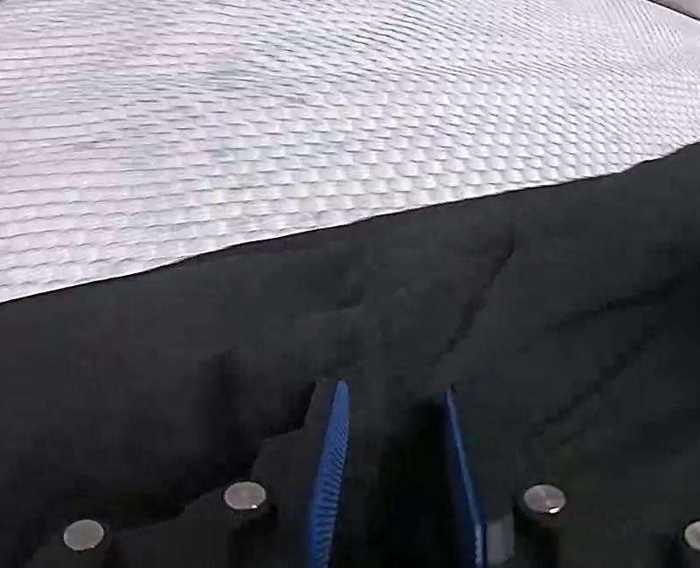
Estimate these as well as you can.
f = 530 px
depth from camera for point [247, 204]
20.2 centimetres
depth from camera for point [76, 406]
13.7 centimetres
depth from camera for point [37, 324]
15.4 centimetres
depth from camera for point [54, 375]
14.2 centimetres
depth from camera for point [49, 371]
14.3 centimetres
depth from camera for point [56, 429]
13.2 centimetres
